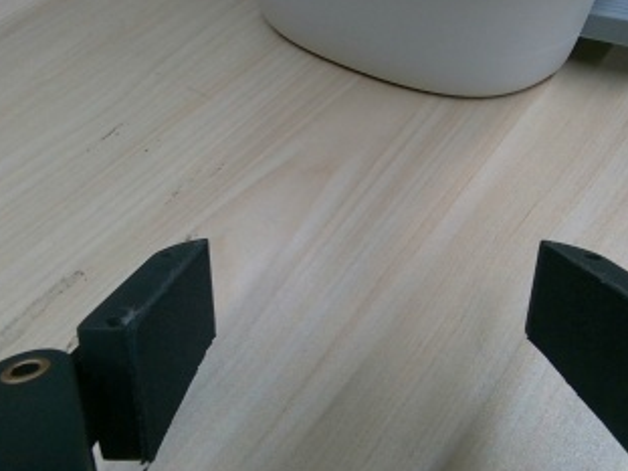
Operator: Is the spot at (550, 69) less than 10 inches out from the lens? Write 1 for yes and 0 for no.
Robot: 1
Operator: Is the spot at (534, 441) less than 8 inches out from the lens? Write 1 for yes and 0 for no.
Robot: 1
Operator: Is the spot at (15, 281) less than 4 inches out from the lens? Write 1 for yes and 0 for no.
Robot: 0
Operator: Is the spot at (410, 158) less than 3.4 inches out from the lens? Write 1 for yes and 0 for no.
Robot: 0
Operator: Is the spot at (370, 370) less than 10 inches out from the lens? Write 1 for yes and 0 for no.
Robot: 1
